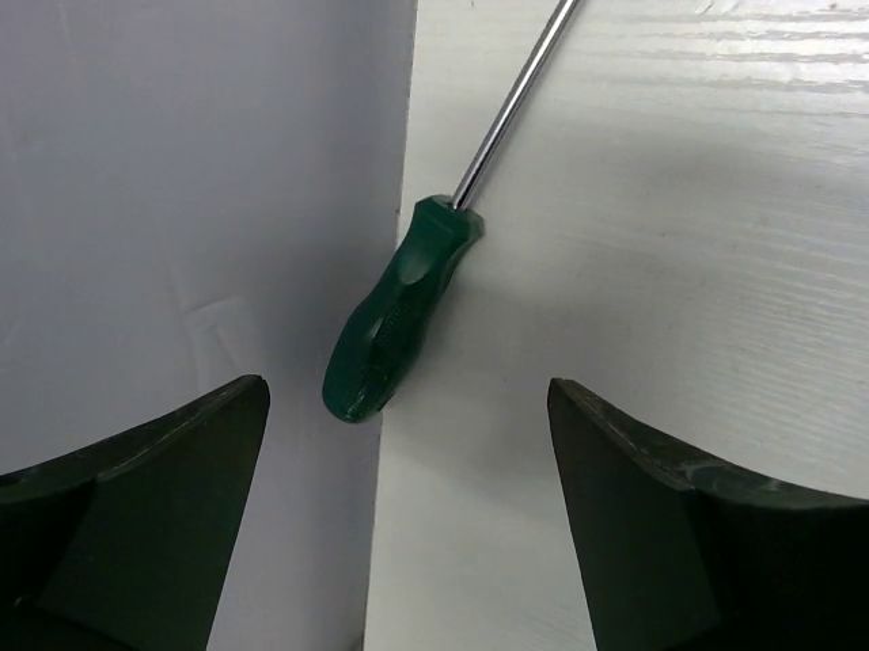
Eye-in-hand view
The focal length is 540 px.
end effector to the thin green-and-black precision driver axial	4 centimeters
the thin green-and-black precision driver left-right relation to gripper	Left
